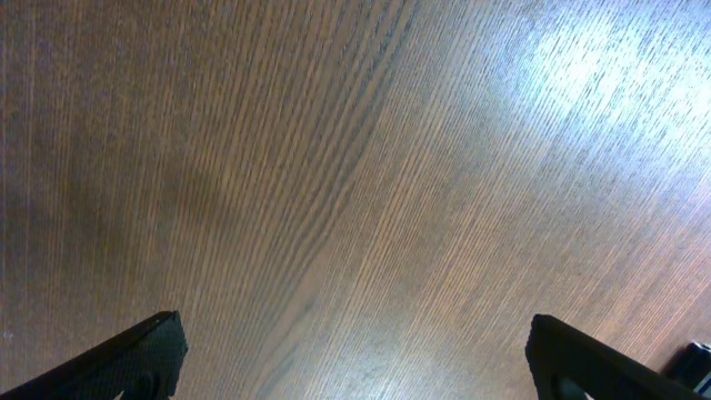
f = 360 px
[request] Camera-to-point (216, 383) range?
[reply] The z-distance from the camera to point (216, 383) is 23.0 cm.
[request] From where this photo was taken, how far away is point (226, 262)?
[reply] Measured from the camera, point (226, 262) is 19.6 cm away.
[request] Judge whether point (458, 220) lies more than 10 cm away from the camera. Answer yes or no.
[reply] Yes.
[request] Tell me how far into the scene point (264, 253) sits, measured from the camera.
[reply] The camera sees point (264, 253) at a depth of 19.8 cm.
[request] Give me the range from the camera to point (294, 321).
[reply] The estimated depth of point (294, 321) from the camera is 22.0 cm.
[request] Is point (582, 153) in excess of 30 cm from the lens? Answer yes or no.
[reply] No.
